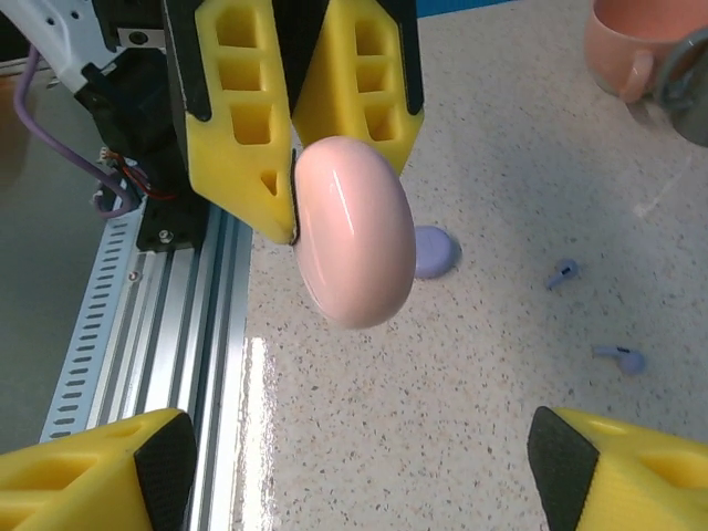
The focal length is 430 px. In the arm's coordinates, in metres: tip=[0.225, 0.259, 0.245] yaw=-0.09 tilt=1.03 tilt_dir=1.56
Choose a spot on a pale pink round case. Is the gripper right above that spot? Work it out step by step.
Pale pink round case: pixel (355, 248)
Spot straight below the gripper: (406, 505)
Offset right in the picture ≈ 0.002 m
Offset up in the picture ≈ 0.033 m
Picture right, in the arm's axes = (cos(yaw), sin(yaw)) = (cos(-0.09), sin(-0.09)) = (0.996, -0.090)
Picture up, in the arm's axes = (-sin(yaw), cos(yaw)) = (0.090, 0.996)
Move = offset right × picture right + offset up × picture up = 0.002 × (0.996, -0.090) + 0.033 × (0.090, 0.996) = (0.005, 0.033) m
Goal = tip + move = (0.225, 0.259) + (0.005, 0.033) = (0.230, 0.292) m
Length of the move = √(0.005² + 0.033²) = 0.033 m
Lined up (within 0.02 m)? 0.033 ≥ 0.02, so no
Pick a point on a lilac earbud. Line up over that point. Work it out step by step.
Lilac earbud: pixel (631, 360)
Spot straight below the gripper: (406, 505)
Offset right in the picture ≈ 0.168 m
Offset up in the picture ≈ 0.088 m
Picture right, in the arm's axes = (cos(yaw), sin(yaw)) = (cos(-0.09), sin(-0.09)) = (0.996, -0.090)
Picture up, in the arm's axes = (-sin(yaw), cos(yaw)) = (0.090, 0.996)
Move = offset right × picture right + offset up × picture up = 0.168 × (0.996, -0.090) + 0.088 × (0.090, 0.996) = (0.175, 0.073) m
Goal = tip + move = (0.225, 0.259) + (0.175, 0.073) = (0.400, 0.332) m
Length of the move = √(0.175² + 0.073²) = 0.190 m
Already lined up (within 0.02 m)? 0.190 ≥ 0.02, so no
